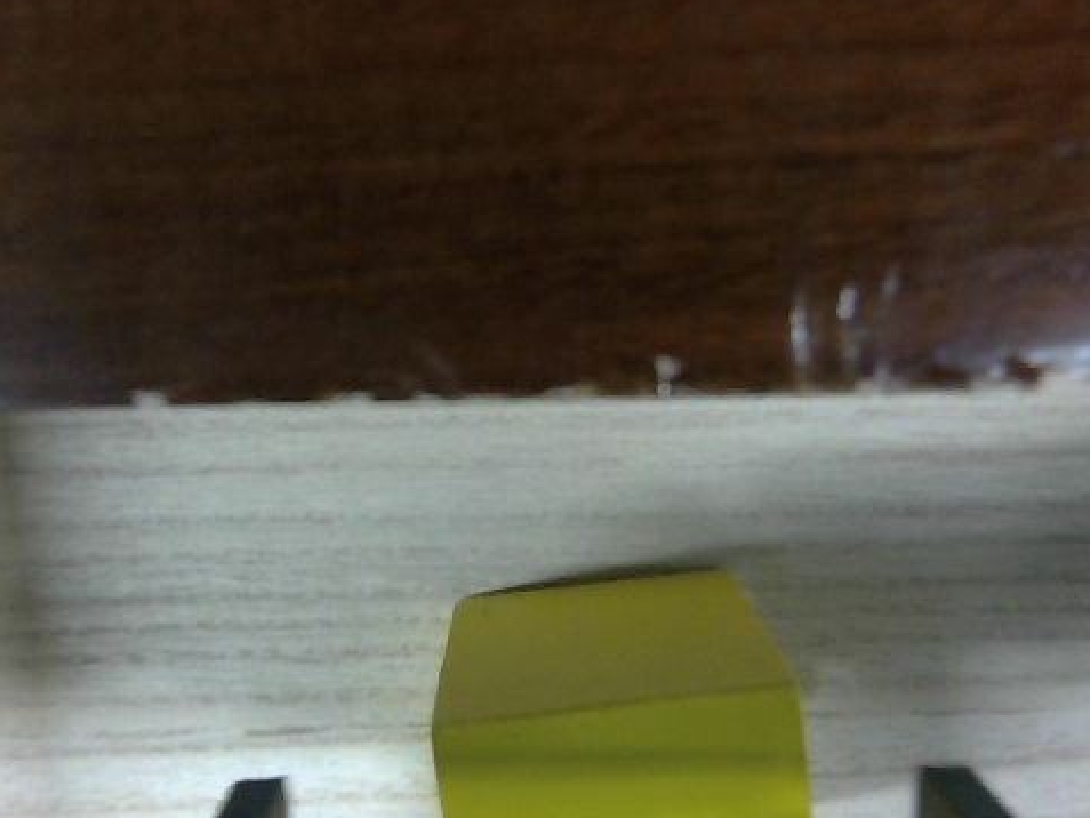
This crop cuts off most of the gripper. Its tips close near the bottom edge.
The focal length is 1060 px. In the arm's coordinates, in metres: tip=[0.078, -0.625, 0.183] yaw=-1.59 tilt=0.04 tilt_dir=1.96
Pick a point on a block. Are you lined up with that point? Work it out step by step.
Block: at (622, 784)
Spot straight below the gripper: (595, 798)
Offset right in the image ≈ 0.002 m
Offset up in the image ≈ 0.016 m
Image right, in the arm's axes = (cos(yaw), sin(yaw)) = (cos(-1.59), sin(-1.59)) = (-0.019, -1.000)
Image up, in the arm's axes = (-sin(yaw), cos(yaw)) = (1.000, -0.019)
Move = offset right × image right + offset up × image up = 0.002 × (-0.019, -1.000) + 0.016 × (1.000, -0.019) = (0.016, -0.002) m
Goal = tip + move = (0.078, -0.625) + (0.016, -0.002) = (0.094, -0.627) m
Distance to move = √(0.016² + (-0.002)²) = 0.016 m
Lined up (within 0.02 m)? 0.016 < 0.02, so yes
